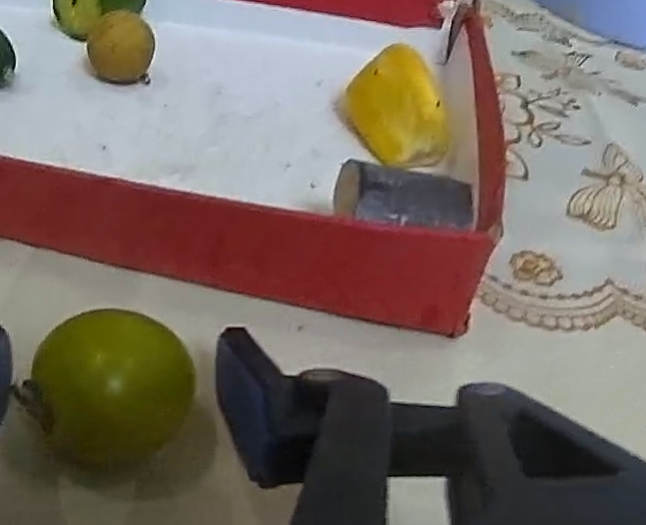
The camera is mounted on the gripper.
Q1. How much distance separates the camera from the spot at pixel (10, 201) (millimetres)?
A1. 197

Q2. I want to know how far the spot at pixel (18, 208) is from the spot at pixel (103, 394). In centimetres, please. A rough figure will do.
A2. 8

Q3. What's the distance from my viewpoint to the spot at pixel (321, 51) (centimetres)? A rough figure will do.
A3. 34

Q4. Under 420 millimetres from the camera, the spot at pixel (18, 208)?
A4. yes

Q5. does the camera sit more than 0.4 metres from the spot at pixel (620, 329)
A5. no

